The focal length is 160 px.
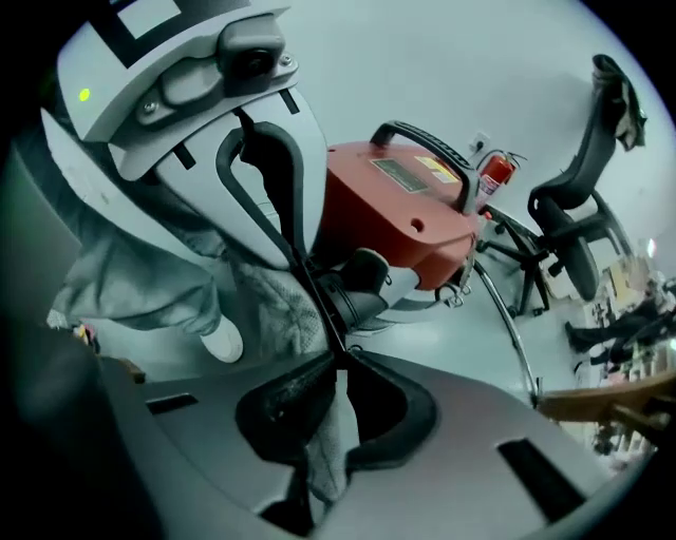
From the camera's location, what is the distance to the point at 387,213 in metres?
0.112

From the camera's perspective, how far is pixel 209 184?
7.8cm

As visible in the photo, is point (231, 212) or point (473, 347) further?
point (473, 347)

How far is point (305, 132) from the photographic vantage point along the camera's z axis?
94 millimetres

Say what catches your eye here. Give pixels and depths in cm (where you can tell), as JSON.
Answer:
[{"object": "red vacuum cleaner", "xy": [402, 206], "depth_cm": 12.9}, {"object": "dust bag", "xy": [276, 314]}]

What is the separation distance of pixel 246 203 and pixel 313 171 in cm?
5.4

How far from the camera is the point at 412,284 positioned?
140 mm

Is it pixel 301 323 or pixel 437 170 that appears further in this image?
pixel 437 170

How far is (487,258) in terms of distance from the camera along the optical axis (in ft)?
2.369

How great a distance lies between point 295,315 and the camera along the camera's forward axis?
0.119 m

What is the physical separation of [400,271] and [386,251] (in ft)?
0.073

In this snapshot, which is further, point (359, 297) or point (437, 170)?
point (437, 170)

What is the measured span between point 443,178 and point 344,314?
0.651 ft

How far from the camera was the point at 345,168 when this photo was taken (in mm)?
137

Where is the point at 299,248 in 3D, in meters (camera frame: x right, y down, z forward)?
(-0.034, -0.019, 0.122)

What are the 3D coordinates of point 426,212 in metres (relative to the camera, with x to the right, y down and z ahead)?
(0.076, -0.055, 0.131)

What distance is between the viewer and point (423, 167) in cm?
16.4

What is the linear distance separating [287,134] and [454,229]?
163 mm
